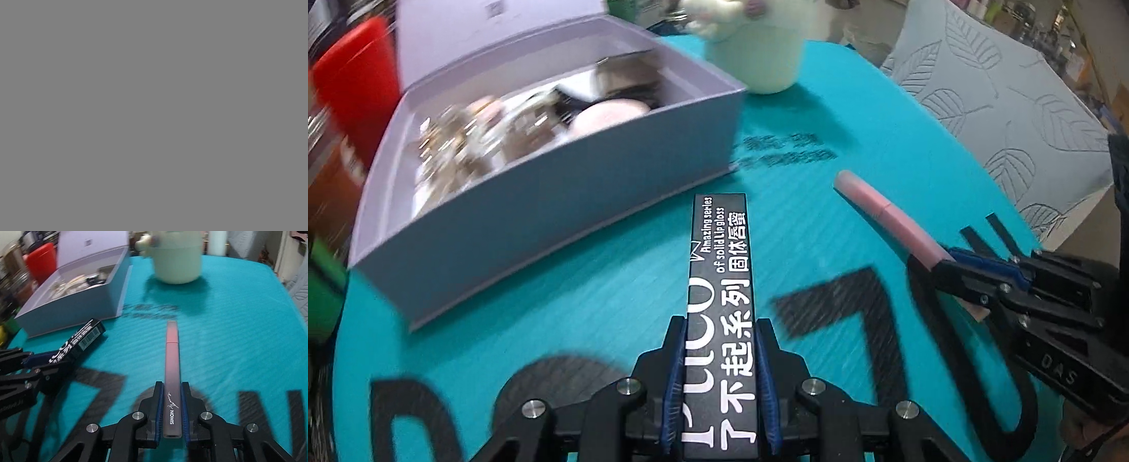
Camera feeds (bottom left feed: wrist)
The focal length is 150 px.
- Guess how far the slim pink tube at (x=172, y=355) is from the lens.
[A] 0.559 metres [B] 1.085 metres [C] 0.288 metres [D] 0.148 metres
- [D]
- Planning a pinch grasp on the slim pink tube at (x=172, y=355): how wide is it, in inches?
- 0.5 inches.
